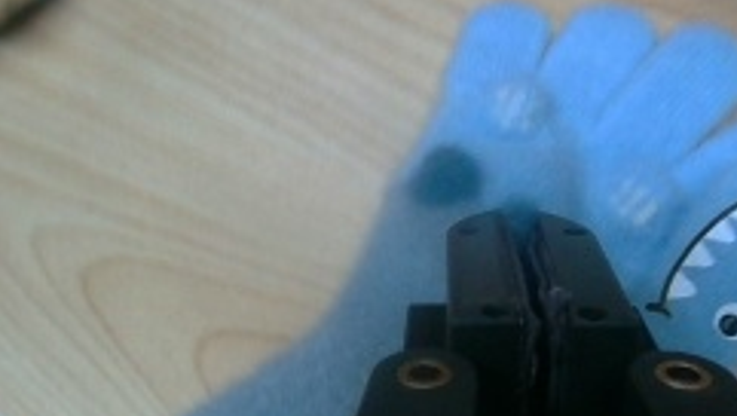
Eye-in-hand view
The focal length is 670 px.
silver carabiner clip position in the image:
No silver carabiner clip in view.
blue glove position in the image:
(628, 166)
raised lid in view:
False.
